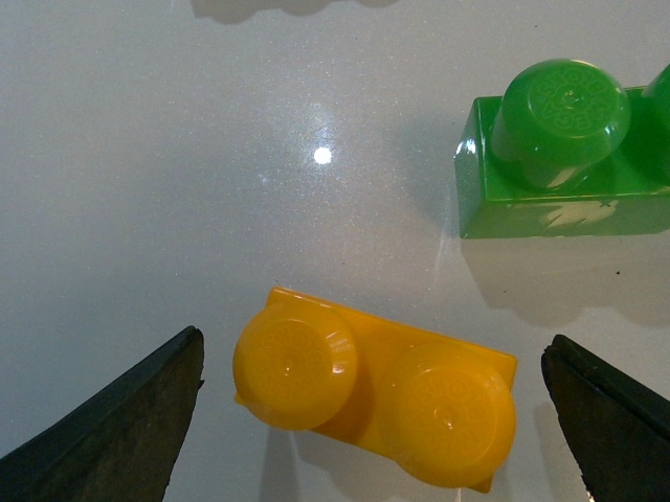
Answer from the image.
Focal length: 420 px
I need the length of the yellow block. Give it in millimeters. No need to be exact. Reply in plain English.
Answer:
I'd put the yellow block at 59 millimeters.
Tell me the distance from the viewpoint to the yellow block. Give it in millimeters. No need to be exact. Reply in plain English.
Answer:
94 millimeters or so.
The yellow block less wide than 50 millimeters?
Answer:
yes
